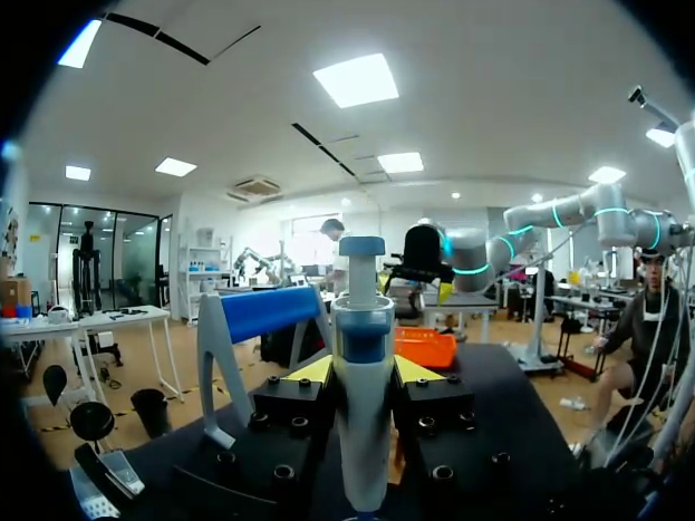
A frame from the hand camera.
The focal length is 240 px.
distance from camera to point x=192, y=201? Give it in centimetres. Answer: around 412.8 cm
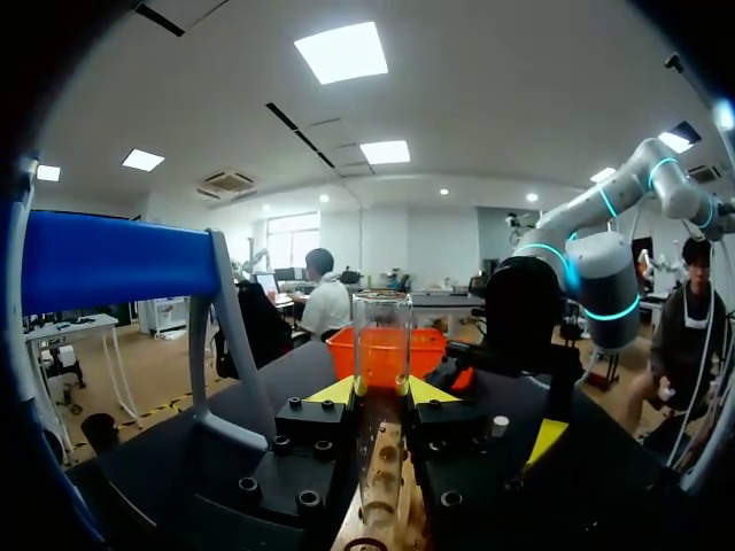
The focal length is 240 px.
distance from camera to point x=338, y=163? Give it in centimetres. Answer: around 324.3 cm
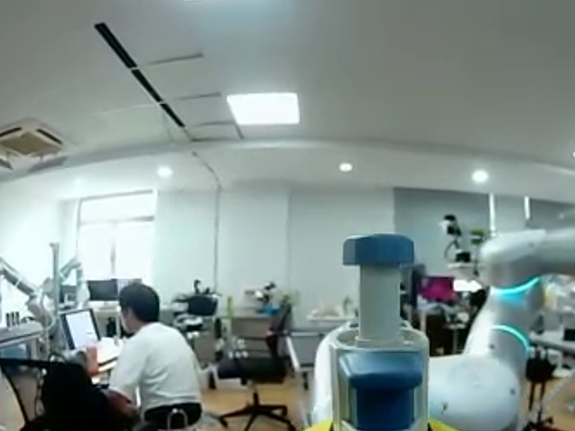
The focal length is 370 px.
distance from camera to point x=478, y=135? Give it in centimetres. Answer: around 341.0 cm
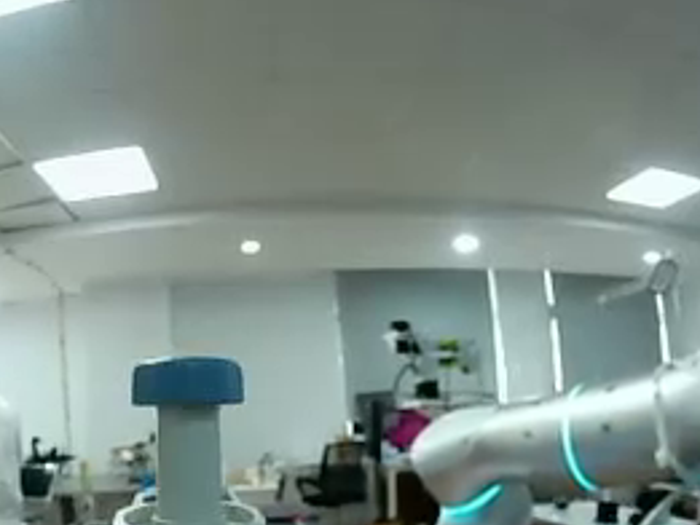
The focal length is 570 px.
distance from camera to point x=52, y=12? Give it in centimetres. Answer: around 166.9 cm
